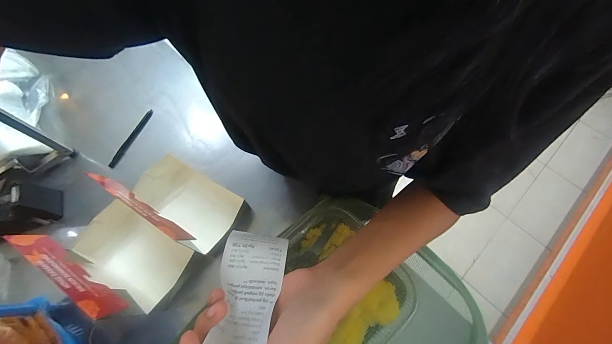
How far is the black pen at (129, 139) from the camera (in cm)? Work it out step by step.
Opposite edges: (152, 109), (110, 167)
Physical span across the line of sight ≈ 15.7 cm
Apparent span = √((152 − 110)² + (167 − 109)²) = 72 px
Focal length ≈ 270 px
Distance from the camera = focal length × physical span / apparent span = 270 × 15.7 / 72 = 58.9 cm
